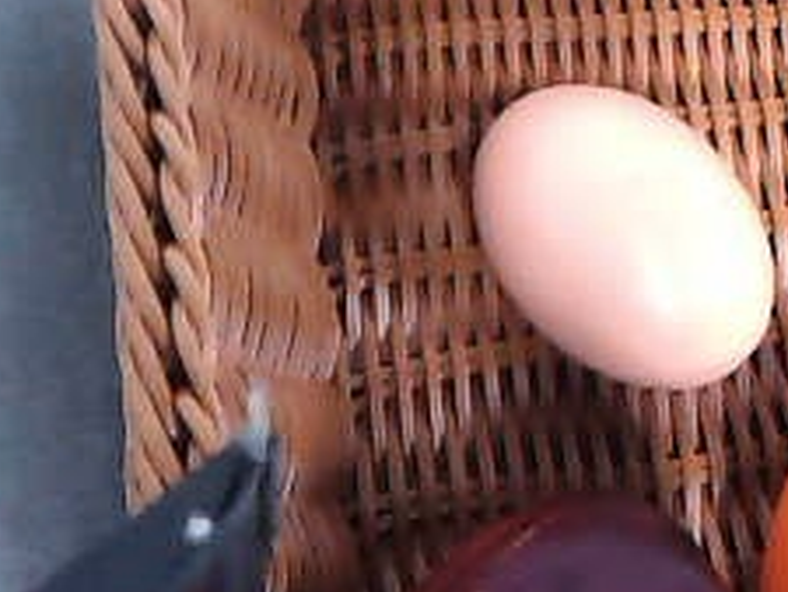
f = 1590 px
Question: Does the egg near 618,229 surpass 4.1 cm in width? Answer yes or no.
Answer: Yes

